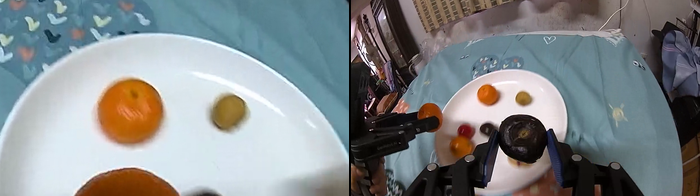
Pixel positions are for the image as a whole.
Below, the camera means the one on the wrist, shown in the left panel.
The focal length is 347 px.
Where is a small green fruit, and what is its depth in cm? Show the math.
Location: (228, 112)
Endpoints: (215, 125), (241, 98)
Size in pixels = sqrt((241 - 215)^2 + (125 - 98)^2) = 37 px
Physical size ≈ 2.9 cm
Distance from the camera = focal length * physical size / size in pixels = 347 * 2.9 / 37 = 27.2 cm
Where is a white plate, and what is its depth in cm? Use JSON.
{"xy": [268, 90], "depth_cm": 27.4}
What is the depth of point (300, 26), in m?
0.367
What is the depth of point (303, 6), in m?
0.395
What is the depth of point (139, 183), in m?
0.110
